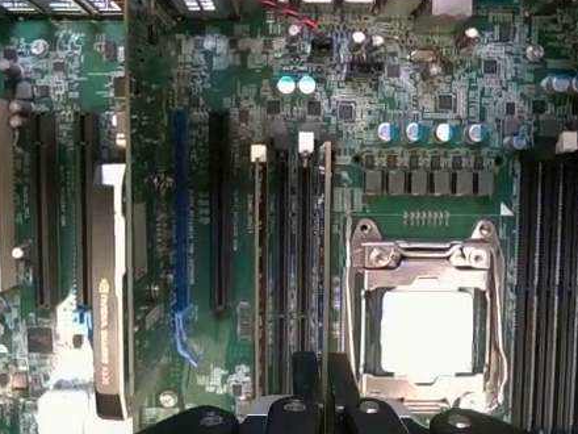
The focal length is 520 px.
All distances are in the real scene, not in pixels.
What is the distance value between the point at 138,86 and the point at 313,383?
0.112m

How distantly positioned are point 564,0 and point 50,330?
275mm

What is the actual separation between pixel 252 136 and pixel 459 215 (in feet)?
0.338

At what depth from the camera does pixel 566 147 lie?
22.3cm

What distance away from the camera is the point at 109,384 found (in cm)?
17.6

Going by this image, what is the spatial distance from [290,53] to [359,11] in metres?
0.036

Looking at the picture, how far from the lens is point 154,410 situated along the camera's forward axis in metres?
0.248

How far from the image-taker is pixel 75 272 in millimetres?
236

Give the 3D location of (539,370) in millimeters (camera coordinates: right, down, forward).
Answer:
(119, 73, 246)

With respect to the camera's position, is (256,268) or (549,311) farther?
(549,311)

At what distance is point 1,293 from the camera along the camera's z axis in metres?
0.242

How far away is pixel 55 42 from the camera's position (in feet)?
0.769

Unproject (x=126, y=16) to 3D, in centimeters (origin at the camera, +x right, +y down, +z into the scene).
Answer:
(-5.2, -6.5, 16.4)

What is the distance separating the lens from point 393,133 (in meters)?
0.233

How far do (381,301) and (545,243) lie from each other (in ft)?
0.266

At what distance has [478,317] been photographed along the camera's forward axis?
9.57 inches

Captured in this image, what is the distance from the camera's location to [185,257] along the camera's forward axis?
242mm

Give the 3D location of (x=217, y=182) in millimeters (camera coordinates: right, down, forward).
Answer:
(-33, -16, 238)

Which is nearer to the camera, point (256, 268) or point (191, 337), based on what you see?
point (256, 268)

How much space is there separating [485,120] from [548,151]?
0.031 m
